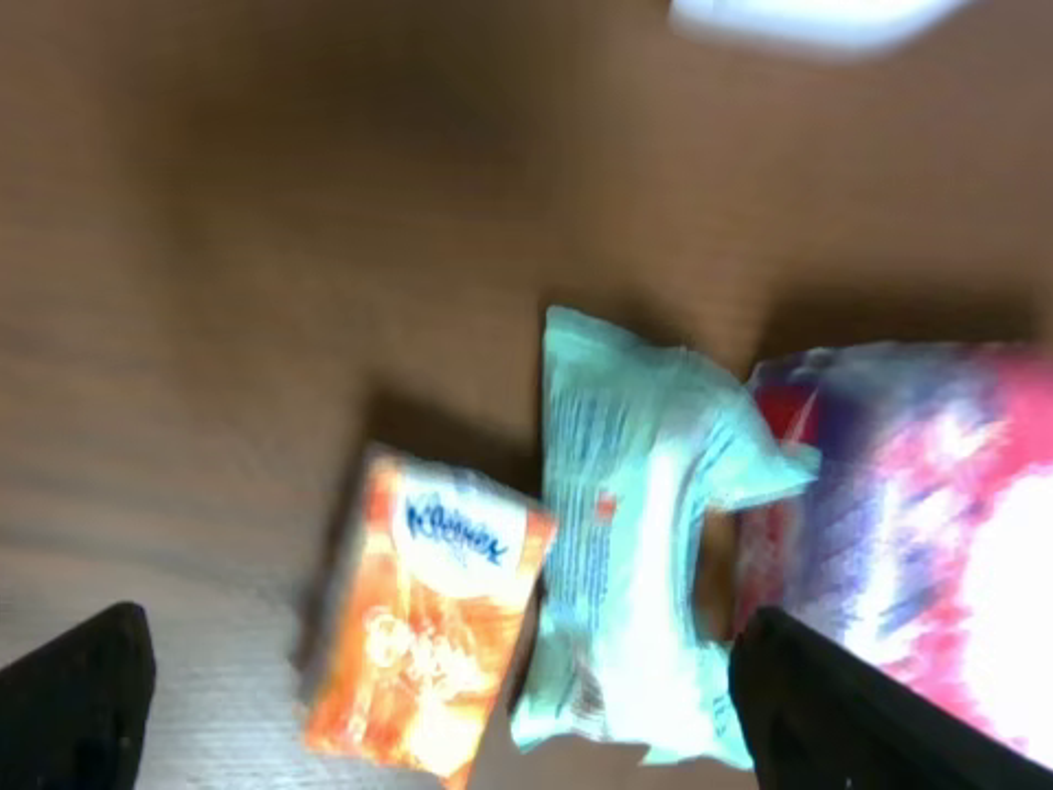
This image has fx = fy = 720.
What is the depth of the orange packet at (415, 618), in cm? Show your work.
True size: about 4.4 cm
Edge pixels: (345, 599), (515, 645)
Size in pixels = sqrt((515 - 345)^2 + (645 - 599)^2) = 176 px
Depth = focal length * true size / size in pixels = 720 * 4.4 / 176 = 18.0 cm
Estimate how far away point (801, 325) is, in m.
0.23
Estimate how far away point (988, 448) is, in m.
0.18
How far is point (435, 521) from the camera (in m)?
0.17
